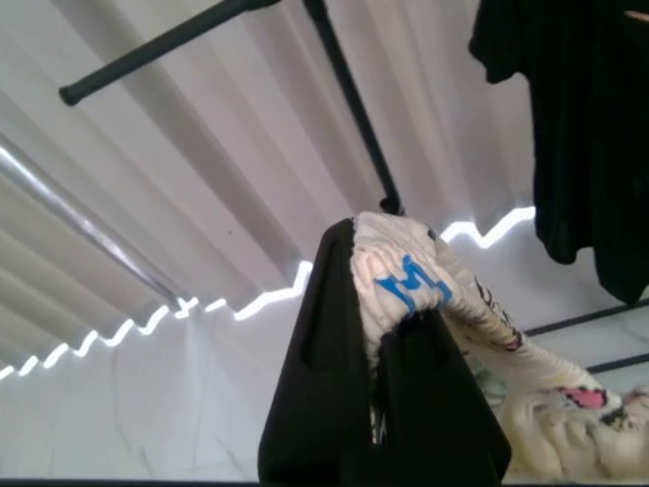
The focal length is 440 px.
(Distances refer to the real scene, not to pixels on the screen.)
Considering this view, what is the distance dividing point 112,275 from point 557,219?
55.95 inches

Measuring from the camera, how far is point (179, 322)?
1762mm

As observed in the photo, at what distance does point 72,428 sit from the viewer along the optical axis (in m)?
1.66

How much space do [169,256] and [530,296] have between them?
3.921ft

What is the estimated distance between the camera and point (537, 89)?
0.66m

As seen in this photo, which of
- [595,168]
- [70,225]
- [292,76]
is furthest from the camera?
[70,225]

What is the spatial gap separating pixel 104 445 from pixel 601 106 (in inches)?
69.74

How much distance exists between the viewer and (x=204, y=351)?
165.0cm

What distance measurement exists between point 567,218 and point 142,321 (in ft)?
5.31

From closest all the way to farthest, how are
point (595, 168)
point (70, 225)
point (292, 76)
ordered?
point (595, 168) → point (292, 76) → point (70, 225)

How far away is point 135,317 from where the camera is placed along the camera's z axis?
5.913 ft

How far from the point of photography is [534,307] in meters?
1.28

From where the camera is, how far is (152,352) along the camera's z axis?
5.677 feet

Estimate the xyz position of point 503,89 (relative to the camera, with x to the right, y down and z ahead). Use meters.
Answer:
(0.466, -0.399, 1.150)

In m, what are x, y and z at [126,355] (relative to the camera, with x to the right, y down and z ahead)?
(-0.805, 0.455, 1.767)

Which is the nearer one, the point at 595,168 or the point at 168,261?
the point at 595,168

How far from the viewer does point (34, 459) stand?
64.98 inches

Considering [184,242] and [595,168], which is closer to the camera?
[595,168]

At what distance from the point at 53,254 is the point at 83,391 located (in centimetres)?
64.4

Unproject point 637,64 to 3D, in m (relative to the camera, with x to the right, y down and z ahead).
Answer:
(0.383, -0.219, 0.540)

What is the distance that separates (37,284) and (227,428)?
0.85 m

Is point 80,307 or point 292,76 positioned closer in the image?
point 292,76

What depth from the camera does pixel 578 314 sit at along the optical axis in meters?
1.23
